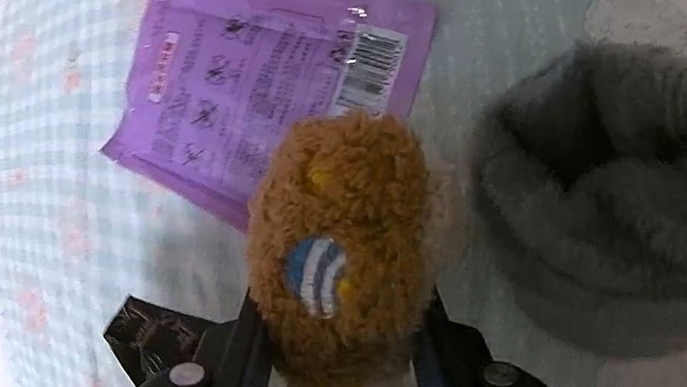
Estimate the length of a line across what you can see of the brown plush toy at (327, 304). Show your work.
Actual size ≈ 3.8 cm
Opposite edges: (253, 296), (421, 316)
Size in the image = √((421 - 253)² + (316 - 296)²) = 169 px
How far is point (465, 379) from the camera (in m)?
0.077
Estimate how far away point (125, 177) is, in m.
0.208
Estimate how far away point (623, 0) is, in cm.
11.5
